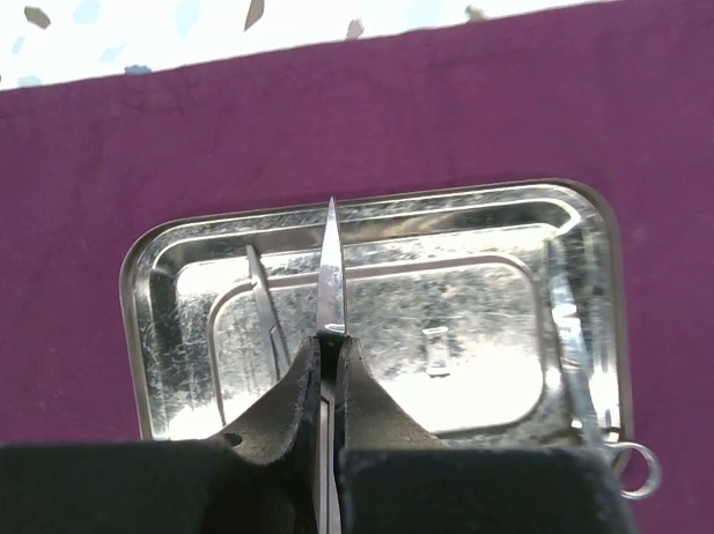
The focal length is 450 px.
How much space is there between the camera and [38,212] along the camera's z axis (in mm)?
226

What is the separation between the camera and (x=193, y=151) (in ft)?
0.739

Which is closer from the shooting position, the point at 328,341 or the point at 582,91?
the point at 328,341

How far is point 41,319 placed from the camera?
22.9 cm

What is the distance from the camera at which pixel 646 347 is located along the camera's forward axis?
0.233m

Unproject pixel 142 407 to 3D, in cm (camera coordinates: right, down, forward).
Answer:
(-11.0, 7.2, 23.1)

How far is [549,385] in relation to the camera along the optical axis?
23.2 centimetres

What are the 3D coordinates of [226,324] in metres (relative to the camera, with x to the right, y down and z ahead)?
(-0.066, 0.029, 0.230)

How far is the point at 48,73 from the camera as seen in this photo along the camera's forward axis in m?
0.225

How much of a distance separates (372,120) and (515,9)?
92 mm

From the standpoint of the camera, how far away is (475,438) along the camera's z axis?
23.4cm

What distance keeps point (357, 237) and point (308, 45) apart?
0.098 metres

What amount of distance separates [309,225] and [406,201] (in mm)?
50

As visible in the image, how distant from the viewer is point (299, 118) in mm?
225

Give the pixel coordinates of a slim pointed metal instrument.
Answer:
(330, 276)

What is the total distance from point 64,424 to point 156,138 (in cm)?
15.5

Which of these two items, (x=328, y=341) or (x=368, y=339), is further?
(x=368, y=339)
